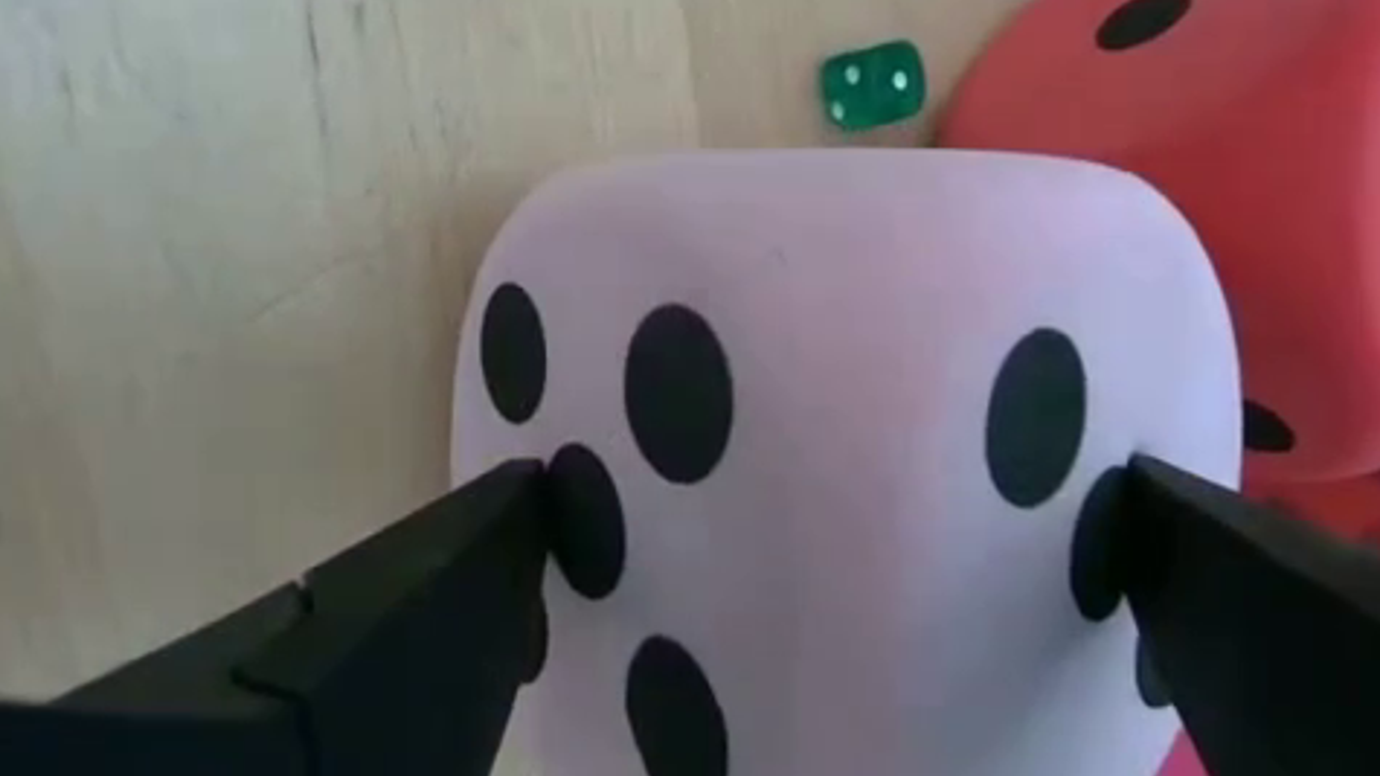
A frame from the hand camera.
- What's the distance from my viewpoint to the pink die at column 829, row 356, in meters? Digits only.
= 0.085
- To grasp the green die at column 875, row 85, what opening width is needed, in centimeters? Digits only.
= 1.3
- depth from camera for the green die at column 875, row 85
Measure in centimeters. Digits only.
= 16.7
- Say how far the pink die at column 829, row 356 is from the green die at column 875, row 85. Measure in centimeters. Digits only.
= 9.6
